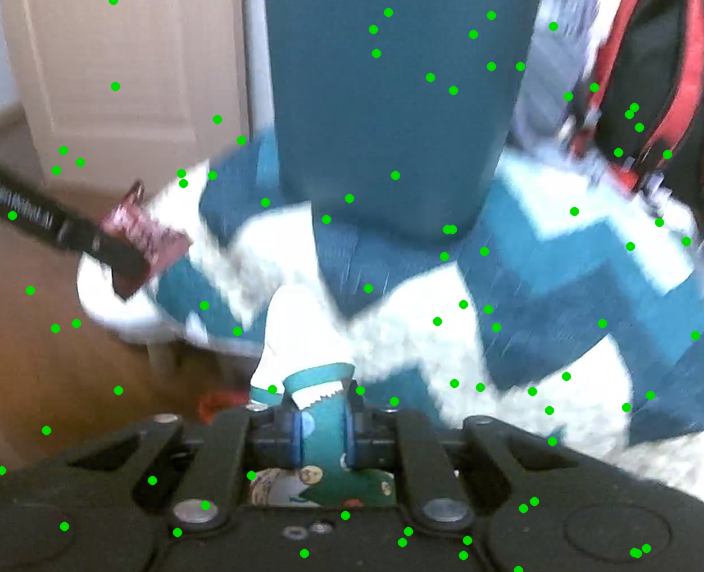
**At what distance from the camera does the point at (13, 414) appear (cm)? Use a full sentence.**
From the viewpoint of this photo, the point at (13, 414) is 58.3 centimeters away.

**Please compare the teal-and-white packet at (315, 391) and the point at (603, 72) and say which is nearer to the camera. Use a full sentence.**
Between the teal-and-white packet at (315, 391) and the point at (603, 72), the lens is nearest to the teal-and-white packet at (315, 391).

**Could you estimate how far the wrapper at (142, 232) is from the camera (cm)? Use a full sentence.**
From the viewpoint of this photo, the wrapper at (142, 232) is 21.3 centimeters away.

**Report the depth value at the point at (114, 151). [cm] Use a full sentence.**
The z-distance from the camera to the point at (114, 151) is 95.8 centimeters.

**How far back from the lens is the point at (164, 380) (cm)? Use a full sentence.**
From the viewpoint of this photo, the point at (164, 380) is 68.8 centimeters away.

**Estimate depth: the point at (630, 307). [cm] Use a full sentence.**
The picture puts the point at (630, 307) at a depth of 32.6 centimeters.

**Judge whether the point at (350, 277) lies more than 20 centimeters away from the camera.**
Yep

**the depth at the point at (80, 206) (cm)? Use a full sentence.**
From where the picture was taken, the point at (80, 206) is about 101.7 centimeters away.

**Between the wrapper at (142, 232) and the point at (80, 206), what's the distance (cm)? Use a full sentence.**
Taking depth into account, the wrapper at (142, 232) and the point at (80, 206) are 106.1 centimeters apart.

